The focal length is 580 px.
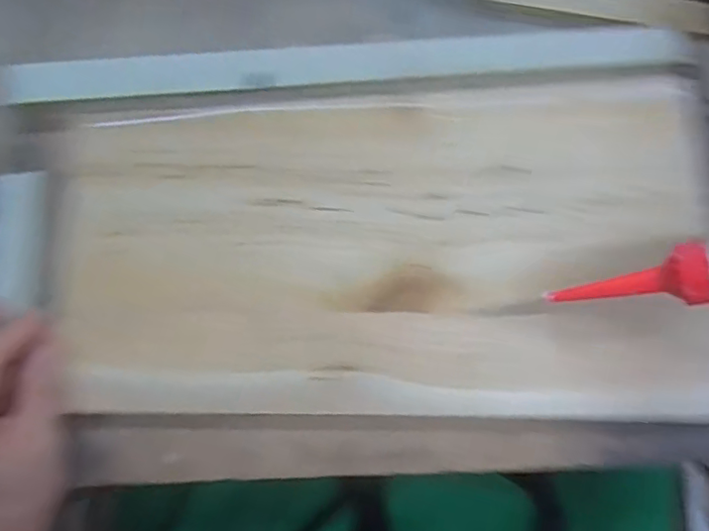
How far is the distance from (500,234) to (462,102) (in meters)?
0.100

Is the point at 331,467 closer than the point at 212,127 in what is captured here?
Yes

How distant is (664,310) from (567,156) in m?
0.124

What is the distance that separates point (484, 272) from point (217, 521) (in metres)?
0.266

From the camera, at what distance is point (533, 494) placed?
1.428ft

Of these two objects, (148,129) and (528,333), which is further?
(148,129)

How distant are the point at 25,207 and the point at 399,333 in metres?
0.253

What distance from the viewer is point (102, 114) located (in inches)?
15.85

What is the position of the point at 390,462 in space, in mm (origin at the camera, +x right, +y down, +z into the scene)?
(22, 122, 354)

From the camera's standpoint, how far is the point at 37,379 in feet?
1.102

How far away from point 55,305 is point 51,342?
2.3cm

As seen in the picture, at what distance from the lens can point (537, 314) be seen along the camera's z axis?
1.196ft

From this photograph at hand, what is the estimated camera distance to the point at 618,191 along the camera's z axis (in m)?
0.392

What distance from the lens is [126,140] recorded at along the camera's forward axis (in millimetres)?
398

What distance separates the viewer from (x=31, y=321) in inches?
13.73

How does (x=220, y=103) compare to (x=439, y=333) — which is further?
(x=220, y=103)

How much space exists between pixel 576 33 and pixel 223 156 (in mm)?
267

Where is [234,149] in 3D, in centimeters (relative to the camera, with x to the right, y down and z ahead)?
(-8.1, -7.9, 40.2)

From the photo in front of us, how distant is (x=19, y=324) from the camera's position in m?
0.345

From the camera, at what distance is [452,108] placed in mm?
414

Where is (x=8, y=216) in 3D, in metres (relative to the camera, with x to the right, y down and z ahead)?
(-0.221, -0.031, 0.384)
